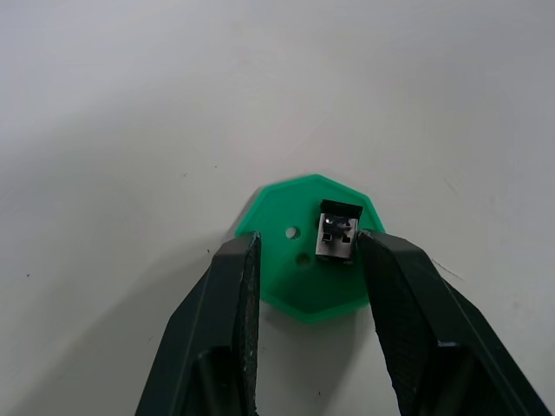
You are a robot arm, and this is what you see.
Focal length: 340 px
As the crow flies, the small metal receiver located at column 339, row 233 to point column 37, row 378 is 0.097 m.
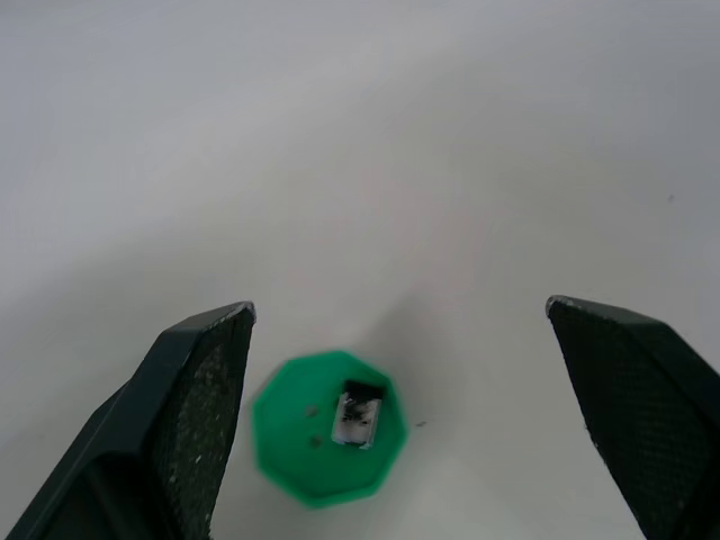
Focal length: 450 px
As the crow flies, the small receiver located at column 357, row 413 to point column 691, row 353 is 0.093 m.
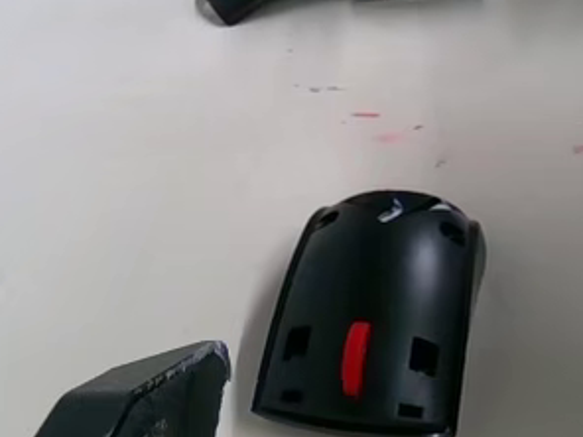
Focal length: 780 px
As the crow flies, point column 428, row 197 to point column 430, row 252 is 0.030 m.
